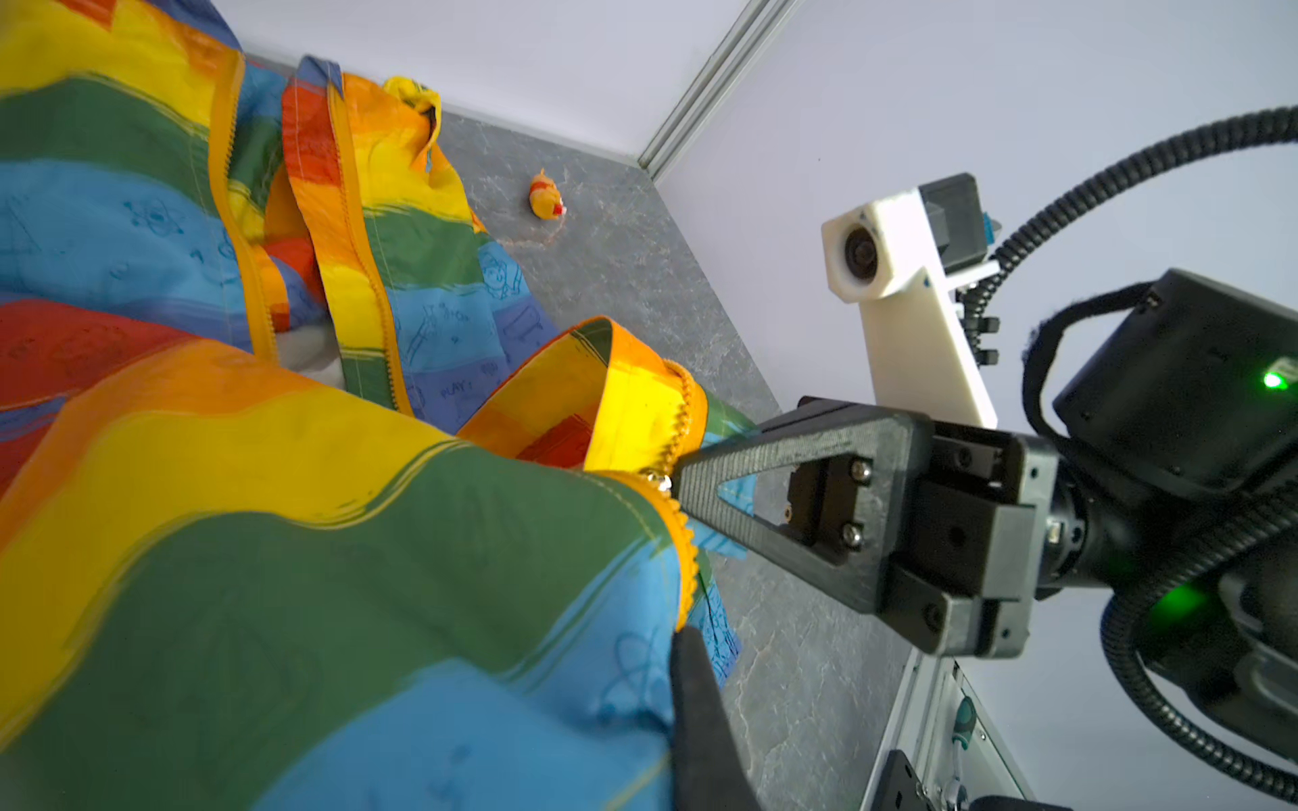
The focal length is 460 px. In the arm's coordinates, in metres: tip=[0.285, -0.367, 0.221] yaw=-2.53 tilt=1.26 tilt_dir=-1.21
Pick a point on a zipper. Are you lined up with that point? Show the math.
Zipper: at (232, 71)
Spot straight below the gripper: (385, 754)
Offset right in the picture ≈ -0.192 m
Offset up in the picture ≈ 0.268 m
Picture right, in the arm's axes = (cos(yaw), sin(yaw)) = (cos(-2.53), sin(-2.53)) = (-0.819, -0.574)
Picture up, in the arm's axes = (-sin(yaw), cos(yaw)) = (0.574, -0.819)
Move = offset right × picture right + offset up × picture up = -0.192 × (-0.819, -0.574) + 0.268 × (0.574, -0.819) = (0.311, -0.109) m
Goal = tip + move = (0.285, -0.367) + (0.311, -0.109) = (0.596, -0.476) m
Distance to move = √(0.311² + (-0.109)²) = 0.330 m
Lined up (within 0.02 m)? 0.330 ≥ 0.02, so no
